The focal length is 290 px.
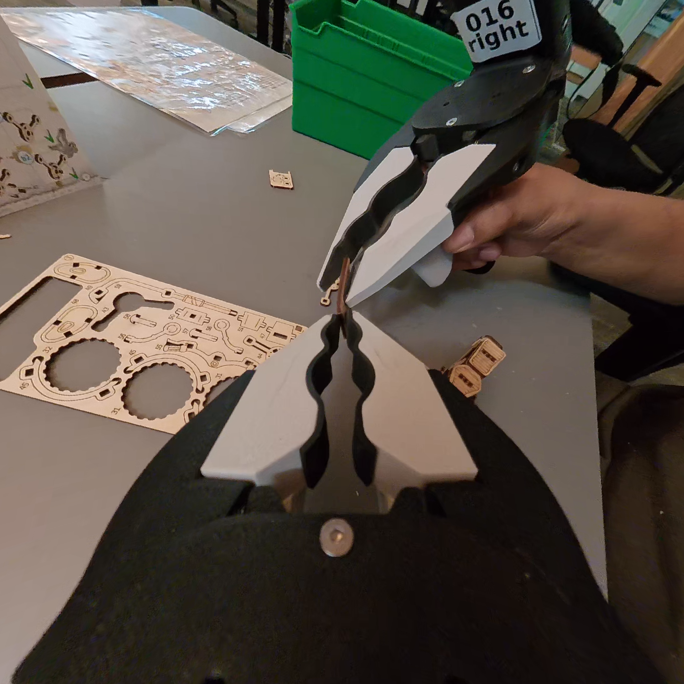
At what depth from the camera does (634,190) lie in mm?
1494

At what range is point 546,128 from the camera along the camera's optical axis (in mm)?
136

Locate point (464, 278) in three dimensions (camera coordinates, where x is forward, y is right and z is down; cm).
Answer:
(28.9, 12.3, -6.4)

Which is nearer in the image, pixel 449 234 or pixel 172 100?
pixel 449 234

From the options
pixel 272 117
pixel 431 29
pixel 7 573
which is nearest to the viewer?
pixel 7 573

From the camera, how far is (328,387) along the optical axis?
0.187 meters

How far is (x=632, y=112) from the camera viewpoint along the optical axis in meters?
1.710

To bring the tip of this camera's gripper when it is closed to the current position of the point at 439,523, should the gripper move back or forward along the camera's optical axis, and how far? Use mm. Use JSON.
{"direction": "back", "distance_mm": 101}

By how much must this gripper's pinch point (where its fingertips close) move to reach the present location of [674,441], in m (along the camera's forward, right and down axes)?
(0.047, 0.231, 0.083)

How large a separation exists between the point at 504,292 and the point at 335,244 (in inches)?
8.37

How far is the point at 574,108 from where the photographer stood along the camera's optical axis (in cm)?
255.6

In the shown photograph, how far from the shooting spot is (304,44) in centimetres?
28.5

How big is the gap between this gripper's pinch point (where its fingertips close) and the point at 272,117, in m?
0.348

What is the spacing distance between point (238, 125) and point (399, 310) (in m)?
0.291

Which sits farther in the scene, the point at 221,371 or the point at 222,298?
the point at 222,298

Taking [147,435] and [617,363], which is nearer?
[147,435]

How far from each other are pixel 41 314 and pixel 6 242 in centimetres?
6.5

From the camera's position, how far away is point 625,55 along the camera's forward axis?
2756mm

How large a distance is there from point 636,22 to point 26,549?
18.506ft

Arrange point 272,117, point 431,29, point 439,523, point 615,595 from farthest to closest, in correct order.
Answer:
1. point 431,29
2. point 272,117
3. point 615,595
4. point 439,523

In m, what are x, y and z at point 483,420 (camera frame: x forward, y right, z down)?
(0.078, 0.038, 0.021)

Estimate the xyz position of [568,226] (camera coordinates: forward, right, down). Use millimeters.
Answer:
(204, 161, -82)

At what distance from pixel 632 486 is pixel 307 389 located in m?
0.249

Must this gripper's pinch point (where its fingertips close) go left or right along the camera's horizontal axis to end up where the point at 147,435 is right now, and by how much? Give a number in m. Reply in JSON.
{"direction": "left", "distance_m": 0.100}

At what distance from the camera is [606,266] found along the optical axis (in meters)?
0.254

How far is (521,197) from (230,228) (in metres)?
0.210

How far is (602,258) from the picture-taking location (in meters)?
0.246
